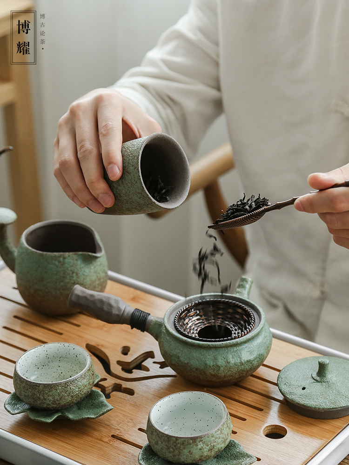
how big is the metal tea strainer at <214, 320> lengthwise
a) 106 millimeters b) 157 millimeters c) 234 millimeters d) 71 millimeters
d
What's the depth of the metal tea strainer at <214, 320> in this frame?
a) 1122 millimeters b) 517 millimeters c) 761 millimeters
c
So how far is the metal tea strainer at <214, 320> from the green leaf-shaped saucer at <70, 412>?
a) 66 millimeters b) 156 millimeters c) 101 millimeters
b
